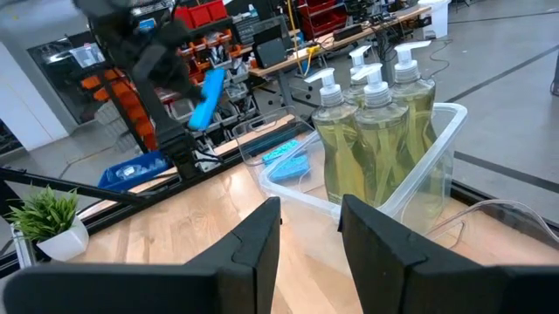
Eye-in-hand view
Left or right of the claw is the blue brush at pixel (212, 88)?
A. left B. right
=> A. left
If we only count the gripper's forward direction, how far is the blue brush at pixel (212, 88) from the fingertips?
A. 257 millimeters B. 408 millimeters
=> B. 408 millimeters
